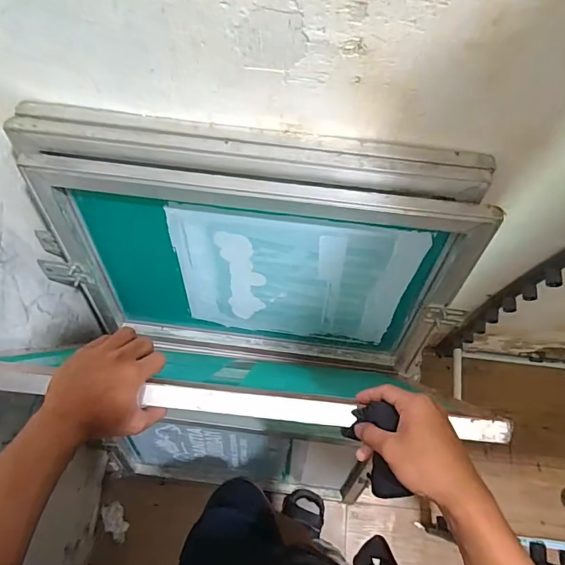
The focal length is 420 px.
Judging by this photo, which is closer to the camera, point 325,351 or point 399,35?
point 399,35

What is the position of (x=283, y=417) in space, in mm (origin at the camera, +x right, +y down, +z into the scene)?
(2, 152, 472)

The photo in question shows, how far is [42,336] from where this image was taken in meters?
0.840

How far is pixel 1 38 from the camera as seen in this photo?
0.524 meters

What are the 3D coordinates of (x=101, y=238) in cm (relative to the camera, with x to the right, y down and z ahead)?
(-47.5, -11.5, 110.1)

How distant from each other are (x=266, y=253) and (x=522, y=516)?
118.0 centimetres

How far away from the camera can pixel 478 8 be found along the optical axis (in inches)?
16.18

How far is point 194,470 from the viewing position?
3.916 feet

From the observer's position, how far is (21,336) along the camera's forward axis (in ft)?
2.537

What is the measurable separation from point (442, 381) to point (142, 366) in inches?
46.34

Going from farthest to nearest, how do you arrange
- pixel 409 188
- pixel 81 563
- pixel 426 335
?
pixel 81 563 > pixel 426 335 > pixel 409 188

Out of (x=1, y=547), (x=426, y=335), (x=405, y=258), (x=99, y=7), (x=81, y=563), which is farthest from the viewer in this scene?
(x=81, y=563)

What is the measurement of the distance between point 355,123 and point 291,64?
11.8cm

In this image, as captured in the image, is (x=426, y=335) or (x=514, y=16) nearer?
(x=514, y=16)

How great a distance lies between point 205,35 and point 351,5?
0.161m

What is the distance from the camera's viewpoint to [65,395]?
16.79 inches

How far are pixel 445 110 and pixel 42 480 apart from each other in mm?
585

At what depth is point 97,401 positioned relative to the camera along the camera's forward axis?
0.435 m

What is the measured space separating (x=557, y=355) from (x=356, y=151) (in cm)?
118.9

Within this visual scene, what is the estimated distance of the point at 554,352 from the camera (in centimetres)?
137.0

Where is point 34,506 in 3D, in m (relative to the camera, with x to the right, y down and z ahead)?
(-0.200, 0.181, 0.339)

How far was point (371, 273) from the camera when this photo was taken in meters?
0.722

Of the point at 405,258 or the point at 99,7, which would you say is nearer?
the point at 99,7
